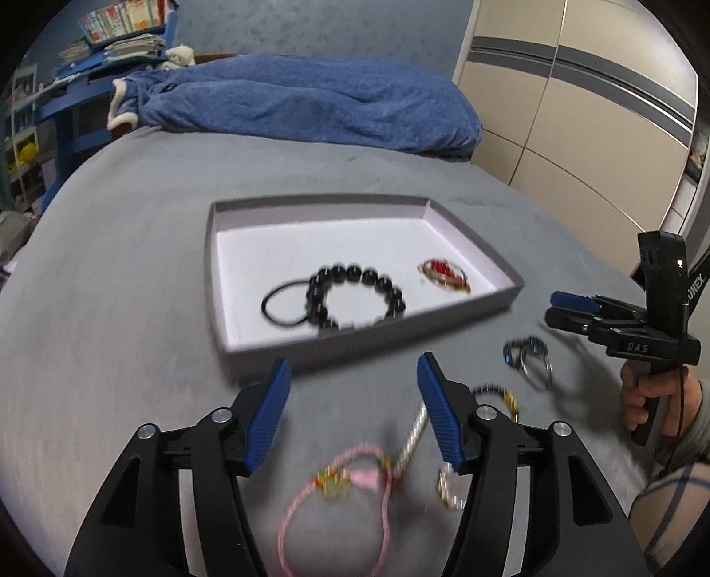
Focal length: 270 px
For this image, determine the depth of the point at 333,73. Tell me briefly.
Looks like 82.0cm.

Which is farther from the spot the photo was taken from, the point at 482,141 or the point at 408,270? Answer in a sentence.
That would be the point at 482,141.

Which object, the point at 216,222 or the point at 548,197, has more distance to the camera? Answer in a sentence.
The point at 548,197 is more distant.

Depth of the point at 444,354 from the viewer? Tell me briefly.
20.8cm from the camera.

